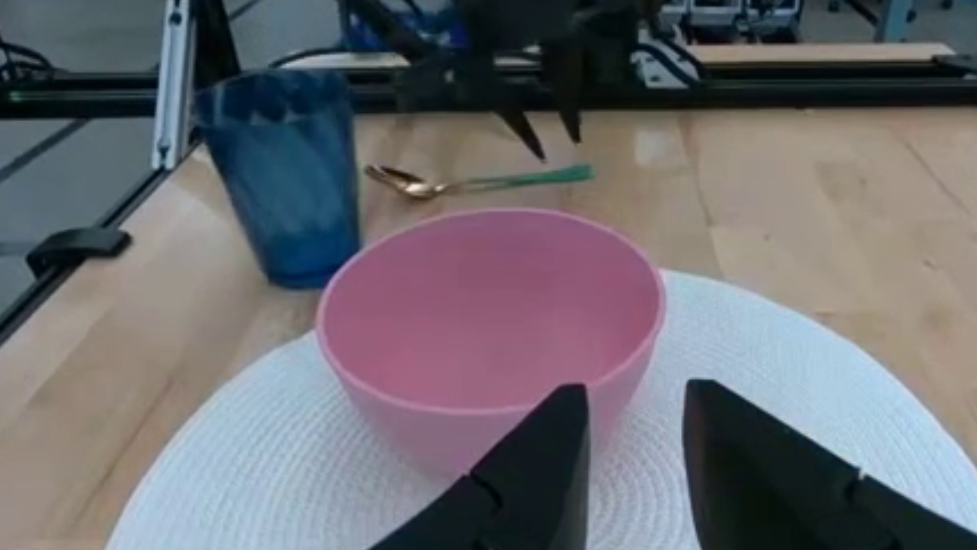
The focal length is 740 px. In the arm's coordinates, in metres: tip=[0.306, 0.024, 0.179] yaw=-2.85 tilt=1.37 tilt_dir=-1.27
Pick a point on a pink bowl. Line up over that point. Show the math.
Pink bowl: at (487, 314)
Where the gripper would land: below the picture
Gap right in the picture ≈ -0.059 m
Gap up in the picture ≈ 0.242 m
Picture right, in the arm's axes = (cos(yaw), sin(yaw)) = (cos(-2.85), sin(-2.85)) = (-0.958, -0.287)
Picture up, in the arm's axes = (-sin(yaw), cos(yaw)) = (0.287, -0.958)
Move = gap right · picture right + gap up · picture up = -0.059 · (-0.958, -0.287) + 0.242 · (0.287, -0.958) = (0.126, -0.215) m
Target = tip + move = (0.306, 0.024) + (0.126, -0.215) = (0.432, -0.191) m
Length of the move = √(0.126² + (-0.215)²) = 0.249 m
Lined up before moving (within 0.02 m)? 0.249 ≥ 0.02, so no
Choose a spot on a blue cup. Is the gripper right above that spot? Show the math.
Blue cup: at (278, 167)
Where the gripper would land: below the picture
Gap right in the picture ≈ -0.173 m
Gap up in the picture ≈ 0.294 m
Picture right, in the arm's axes = (cos(yaw), sin(yaw)) = (cos(-2.85), sin(-2.85)) = (-0.958, -0.287)
Picture up, in the arm's axes = (-sin(yaw), cos(yaw)) = (0.287, -0.958)
Move = gap right · picture right + gap up · picture up = -0.173 · (-0.958, -0.287) + 0.294 · (0.287, -0.958) = (0.250, -0.232) m
Target = tip + move = (0.306, 0.024) + (0.250, -0.232) = (0.556, -0.208) m
Length of the move = √(0.250² + (-0.232)²) = 0.341 m
Lined up (within 0.02 m)? 0.341 ≥ 0.02, so no
